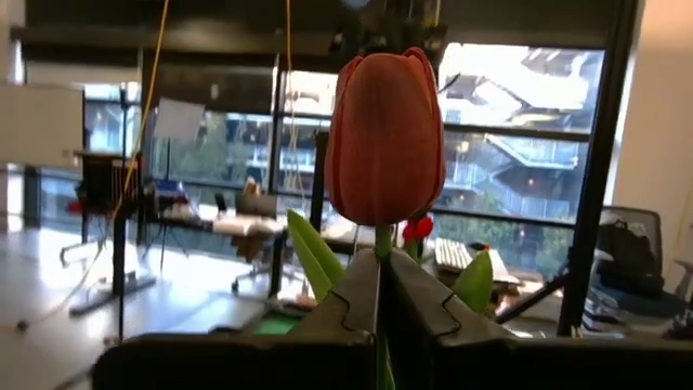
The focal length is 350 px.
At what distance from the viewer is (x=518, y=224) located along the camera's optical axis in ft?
11.442

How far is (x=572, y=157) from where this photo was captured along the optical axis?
333.6 cm

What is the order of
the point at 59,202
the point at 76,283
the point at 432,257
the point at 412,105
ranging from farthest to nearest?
the point at 59,202 → the point at 76,283 → the point at 432,257 → the point at 412,105

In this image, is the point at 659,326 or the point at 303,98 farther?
the point at 303,98

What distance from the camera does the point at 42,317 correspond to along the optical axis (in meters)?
2.301

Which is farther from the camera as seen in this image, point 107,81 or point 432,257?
point 107,81

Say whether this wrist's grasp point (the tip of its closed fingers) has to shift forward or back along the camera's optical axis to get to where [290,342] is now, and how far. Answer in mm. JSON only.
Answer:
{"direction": "back", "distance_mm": 75}

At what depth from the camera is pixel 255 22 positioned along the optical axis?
132.49 inches

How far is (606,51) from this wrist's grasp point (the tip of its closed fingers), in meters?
0.873

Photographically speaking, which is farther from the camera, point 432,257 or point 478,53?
point 478,53

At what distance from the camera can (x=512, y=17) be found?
3.052 meters

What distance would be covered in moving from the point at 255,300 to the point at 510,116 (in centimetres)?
286.8

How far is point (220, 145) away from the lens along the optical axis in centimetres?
360.7

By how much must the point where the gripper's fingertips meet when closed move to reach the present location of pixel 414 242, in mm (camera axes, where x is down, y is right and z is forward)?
(79, 136, 686)

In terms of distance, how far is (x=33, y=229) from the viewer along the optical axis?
3.891m

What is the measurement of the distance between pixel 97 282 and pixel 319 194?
8.493ft

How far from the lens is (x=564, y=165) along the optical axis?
3359 millimetres

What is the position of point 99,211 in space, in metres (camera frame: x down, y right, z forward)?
(0.084, -1.599, 2.217)

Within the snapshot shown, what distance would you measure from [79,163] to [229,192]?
1.467 m

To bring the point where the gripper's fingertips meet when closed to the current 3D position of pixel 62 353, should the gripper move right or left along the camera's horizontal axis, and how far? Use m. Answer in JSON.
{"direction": "left", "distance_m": 1.630}

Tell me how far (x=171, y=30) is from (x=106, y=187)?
80.26 inches

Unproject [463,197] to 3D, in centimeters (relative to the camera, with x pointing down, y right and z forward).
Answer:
(-1.0, 115.6, 355.0)

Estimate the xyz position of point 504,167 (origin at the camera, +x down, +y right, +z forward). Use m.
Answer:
(-0.309, 1.525, 3.456)

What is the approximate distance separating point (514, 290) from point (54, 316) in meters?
2.835

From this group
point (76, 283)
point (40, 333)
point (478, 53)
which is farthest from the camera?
point (478, 53)

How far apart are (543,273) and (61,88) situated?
493.8 centimetres

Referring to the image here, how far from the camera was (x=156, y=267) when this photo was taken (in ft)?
11.201
